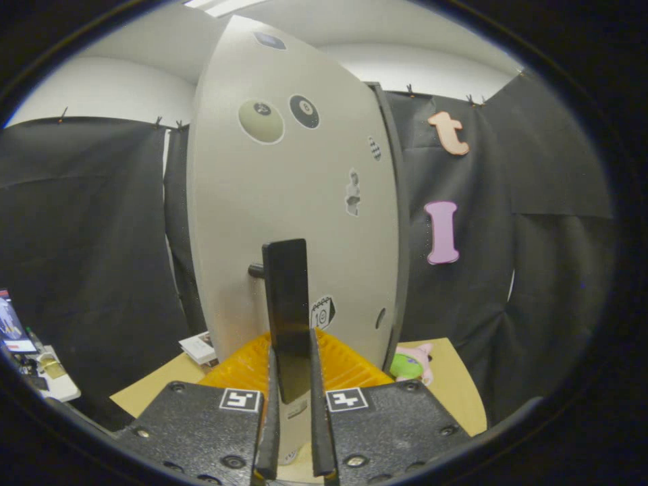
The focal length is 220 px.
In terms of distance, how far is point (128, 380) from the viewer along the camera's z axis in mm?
481

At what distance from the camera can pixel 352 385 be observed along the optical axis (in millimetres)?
82

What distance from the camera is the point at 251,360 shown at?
0.333 ft

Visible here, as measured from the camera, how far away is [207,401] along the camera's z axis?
53mm

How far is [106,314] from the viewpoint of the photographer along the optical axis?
1.622 feet
